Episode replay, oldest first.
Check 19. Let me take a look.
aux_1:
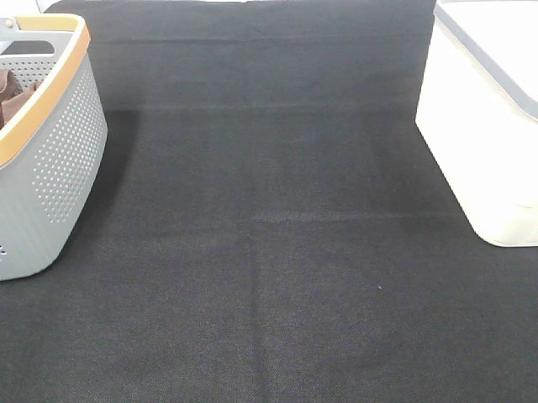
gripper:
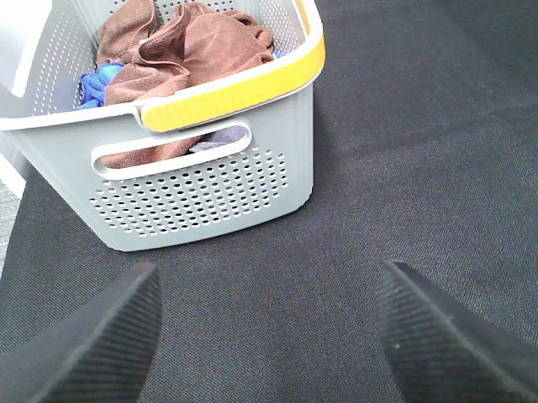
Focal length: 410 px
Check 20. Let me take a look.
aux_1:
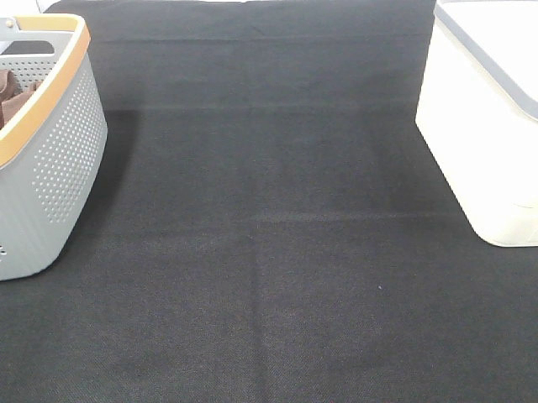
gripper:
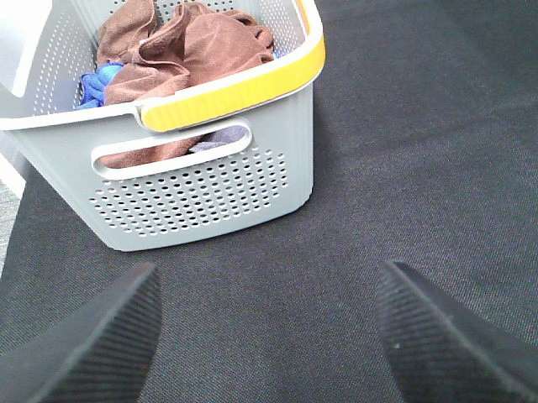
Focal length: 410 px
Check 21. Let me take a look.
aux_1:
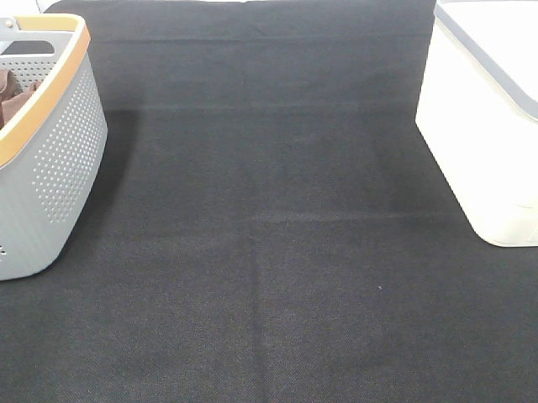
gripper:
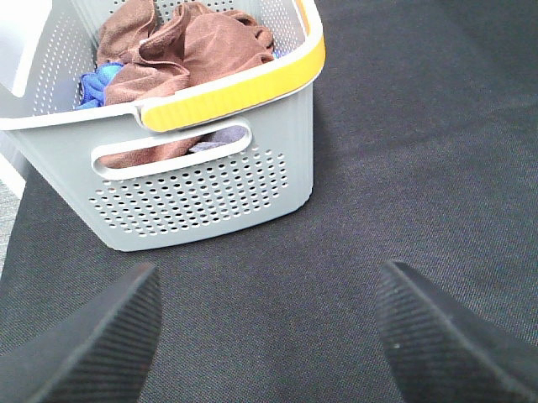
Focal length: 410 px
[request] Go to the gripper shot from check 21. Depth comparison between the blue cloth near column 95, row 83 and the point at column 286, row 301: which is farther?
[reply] The blue cloth near column 95, row 83.
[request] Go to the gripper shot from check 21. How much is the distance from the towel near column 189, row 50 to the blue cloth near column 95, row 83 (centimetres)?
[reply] 12.1 cm.
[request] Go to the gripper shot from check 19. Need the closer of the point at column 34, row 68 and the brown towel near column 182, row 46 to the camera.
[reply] The point at column 34, row 68.
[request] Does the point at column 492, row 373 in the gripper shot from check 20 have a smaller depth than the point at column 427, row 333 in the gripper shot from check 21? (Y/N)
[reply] Y.
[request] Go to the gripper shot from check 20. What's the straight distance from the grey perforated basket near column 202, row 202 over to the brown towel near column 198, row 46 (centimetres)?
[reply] 22.4 cm.
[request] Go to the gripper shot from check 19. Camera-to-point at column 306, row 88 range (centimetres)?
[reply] 32.8 cm.
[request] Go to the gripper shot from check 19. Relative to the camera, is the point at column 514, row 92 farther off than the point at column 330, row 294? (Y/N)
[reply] Y.
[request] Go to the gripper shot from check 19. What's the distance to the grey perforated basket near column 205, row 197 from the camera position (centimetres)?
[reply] 37.2 cm.
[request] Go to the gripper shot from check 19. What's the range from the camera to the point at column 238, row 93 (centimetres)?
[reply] 28.6 cm.
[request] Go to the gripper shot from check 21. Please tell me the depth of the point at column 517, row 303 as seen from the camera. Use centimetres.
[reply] 35.1 cm.
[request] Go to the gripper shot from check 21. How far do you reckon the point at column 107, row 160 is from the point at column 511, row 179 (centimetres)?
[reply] 39.0 cm.
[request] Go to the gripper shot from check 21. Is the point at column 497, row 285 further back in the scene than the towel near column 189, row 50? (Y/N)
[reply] N.
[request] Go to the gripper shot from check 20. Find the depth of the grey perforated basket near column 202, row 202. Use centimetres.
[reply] 37.7 cm.
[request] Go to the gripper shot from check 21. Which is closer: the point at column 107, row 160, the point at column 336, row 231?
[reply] The point at column 107, row 160.
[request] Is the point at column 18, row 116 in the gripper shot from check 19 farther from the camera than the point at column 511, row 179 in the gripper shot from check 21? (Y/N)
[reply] N.
